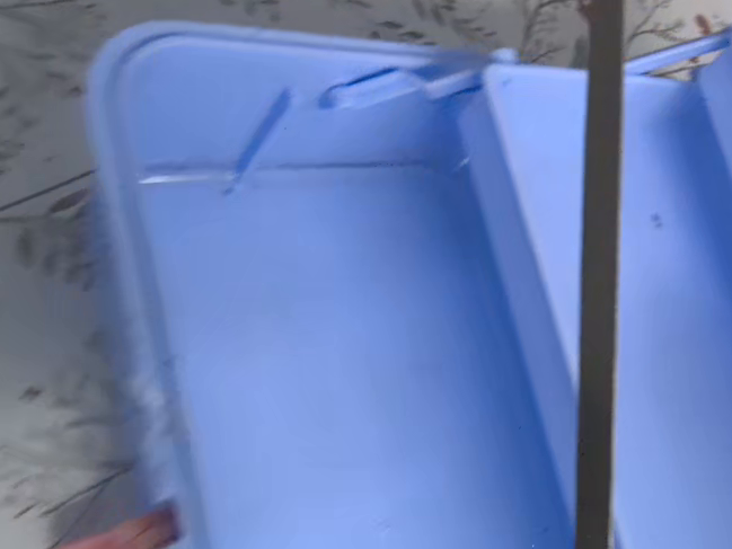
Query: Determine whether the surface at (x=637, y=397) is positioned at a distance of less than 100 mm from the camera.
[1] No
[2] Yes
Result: [1] No
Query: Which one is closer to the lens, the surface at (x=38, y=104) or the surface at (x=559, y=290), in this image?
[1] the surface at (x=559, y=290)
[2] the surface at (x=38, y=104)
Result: [1] the surface at (x=559, y=290)
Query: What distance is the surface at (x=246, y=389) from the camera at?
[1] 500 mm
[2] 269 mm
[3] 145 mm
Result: [2] 269 mm
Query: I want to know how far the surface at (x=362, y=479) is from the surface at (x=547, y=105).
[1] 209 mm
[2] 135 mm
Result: [2] 135 mm
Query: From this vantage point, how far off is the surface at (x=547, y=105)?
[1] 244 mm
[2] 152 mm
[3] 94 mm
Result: [1] 244 mm
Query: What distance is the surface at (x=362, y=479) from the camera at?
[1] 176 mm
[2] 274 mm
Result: [2] 274 mm
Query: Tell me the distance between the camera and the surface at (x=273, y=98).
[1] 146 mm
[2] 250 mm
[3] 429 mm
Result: [2] 250 mm
